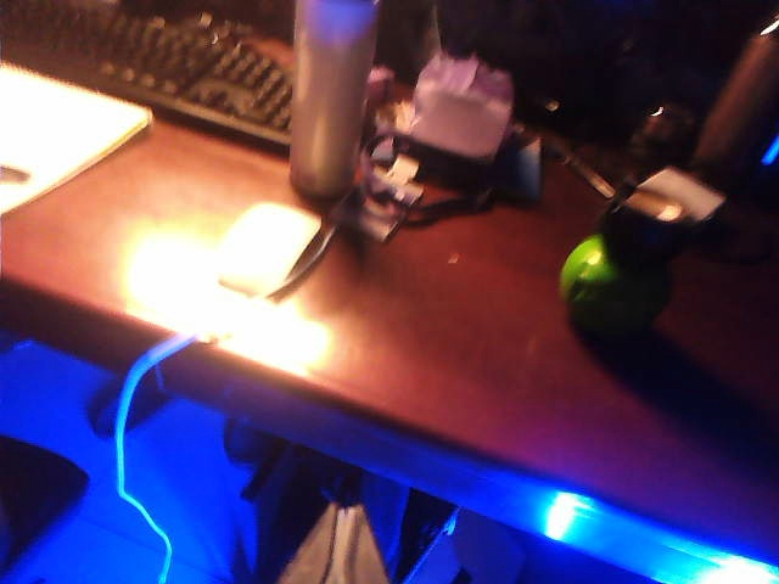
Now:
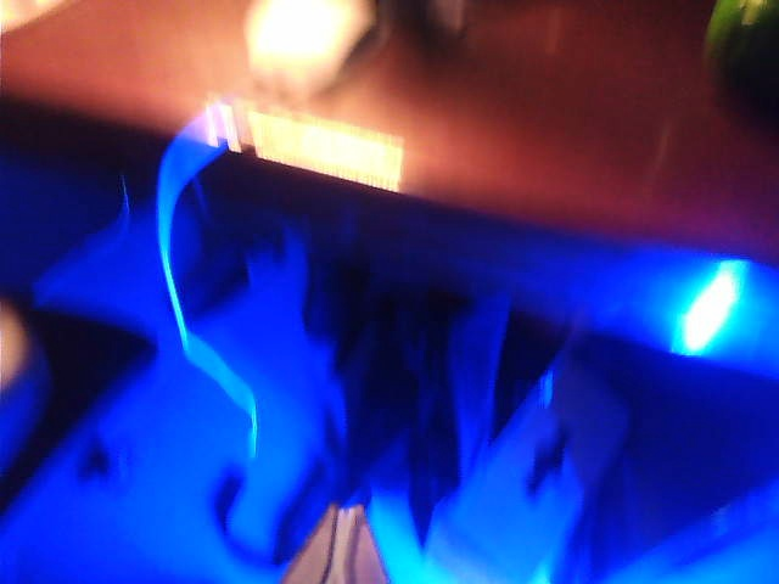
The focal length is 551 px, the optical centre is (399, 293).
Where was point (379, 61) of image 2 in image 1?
[318, 263]
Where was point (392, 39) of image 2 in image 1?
[330, 243]
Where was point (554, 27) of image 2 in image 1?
[456, 241]
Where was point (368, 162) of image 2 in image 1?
[303, 362]
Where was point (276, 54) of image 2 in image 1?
[238, 258]
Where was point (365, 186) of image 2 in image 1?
[300, 381]
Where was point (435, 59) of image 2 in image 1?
[363, 266]
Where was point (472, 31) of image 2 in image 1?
[394, 240]
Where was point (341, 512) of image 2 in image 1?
on the gripper
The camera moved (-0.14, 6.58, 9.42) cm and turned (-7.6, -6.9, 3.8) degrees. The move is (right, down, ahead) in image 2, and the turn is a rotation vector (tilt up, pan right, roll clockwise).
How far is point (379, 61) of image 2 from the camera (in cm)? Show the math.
Same point in image 1: (318, 263)
Lens distortion: small
Corrected for the turn = (318, 263) rotated by (7.6, 6.9, -3.8) degrees = (380, 193)
Disparity in y = 193 − 61 = 132 px
Pixels from centre = 193 − 293 = -100 px
Depth = (focal length × move down − pixels from centre × move ahead) / disparity = (551 × 6.58 − (-100) × 9.42) / 132 = (3625.58 − (-942)) / 132 = 4567.58 / 132 = 34.6 cm
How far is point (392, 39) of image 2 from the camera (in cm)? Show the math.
Same point in image 1: (330, 243)
Lens distortion: small
Corrected for the turn = (330, 243) rotated by (7.6, 6.9, -3.8) degrees = (390, 171)
Disparity in y = 171 − 39 = 132 px
Pixels from centre = 171 − 293 = -122 px
Depth = (focal length × move down − pixels from centre × move ahead) / disparity = (551 × 6.58 − (-122) × 9.42) / 132 = (3625.58 − (-1149.24)) / 132 = 4774.82 / 132 = 36.2 cm
